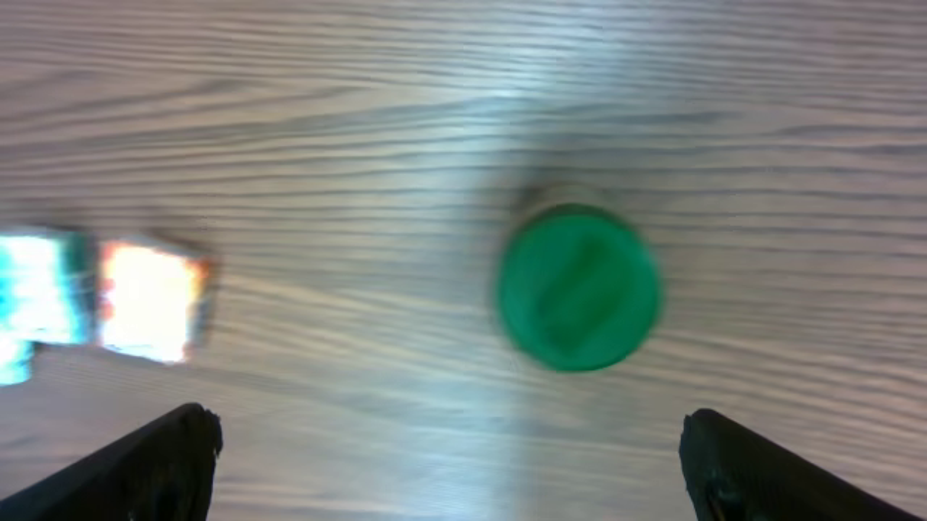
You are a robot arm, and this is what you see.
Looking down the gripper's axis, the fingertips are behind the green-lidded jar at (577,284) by 0.089 m.
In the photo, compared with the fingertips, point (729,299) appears higher.
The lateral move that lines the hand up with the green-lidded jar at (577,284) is 0.045 m right.
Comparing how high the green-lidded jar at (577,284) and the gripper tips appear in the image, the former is higher.
